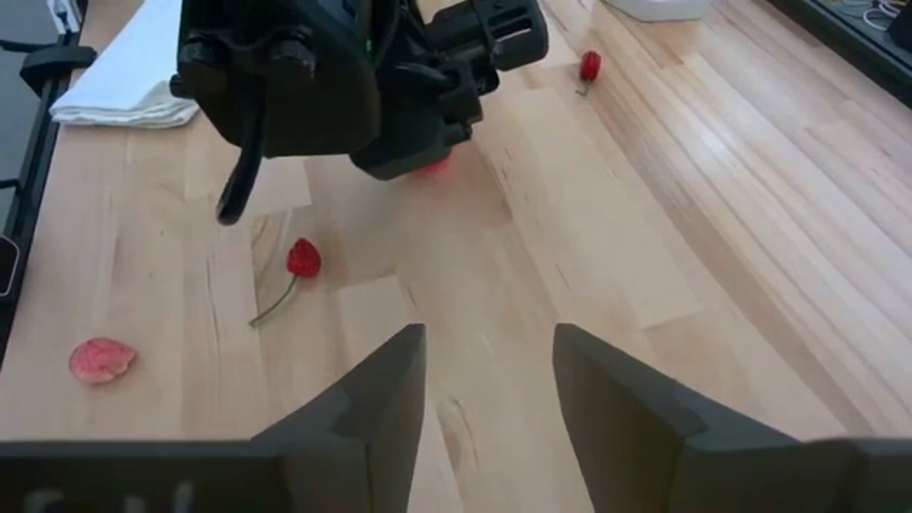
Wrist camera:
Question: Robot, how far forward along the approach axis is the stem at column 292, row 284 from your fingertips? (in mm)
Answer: 188 millimetres

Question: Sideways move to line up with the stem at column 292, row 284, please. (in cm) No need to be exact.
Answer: left 12 centimetres

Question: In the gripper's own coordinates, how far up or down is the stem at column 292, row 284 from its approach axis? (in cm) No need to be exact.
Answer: down 7 centimetres

